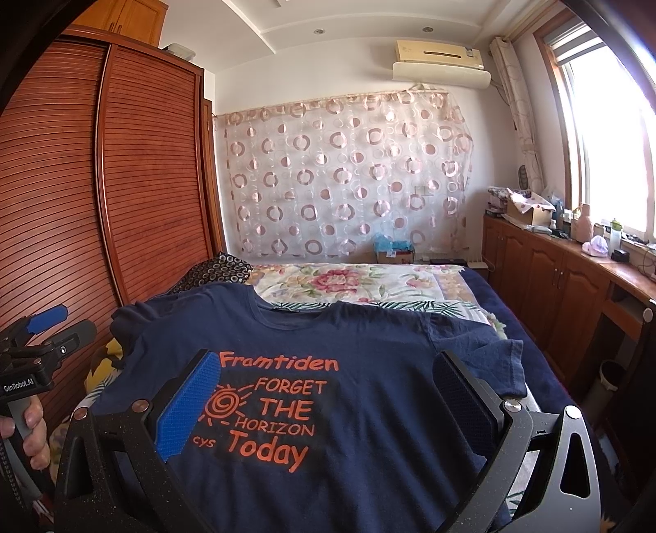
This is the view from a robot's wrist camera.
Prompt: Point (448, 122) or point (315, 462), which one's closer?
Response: Point (315, 462)

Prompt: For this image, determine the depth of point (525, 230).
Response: Roughly 126.4 centimetres

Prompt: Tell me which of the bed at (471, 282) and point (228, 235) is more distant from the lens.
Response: Point (228, 235)

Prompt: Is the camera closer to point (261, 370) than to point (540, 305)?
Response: Yep

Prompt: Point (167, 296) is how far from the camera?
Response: Roughly 46.3 centimetres

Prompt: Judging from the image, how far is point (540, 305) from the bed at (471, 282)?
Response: Roughly 52.9 centimetres

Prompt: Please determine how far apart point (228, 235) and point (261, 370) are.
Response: Roughly 227.6 centimetres

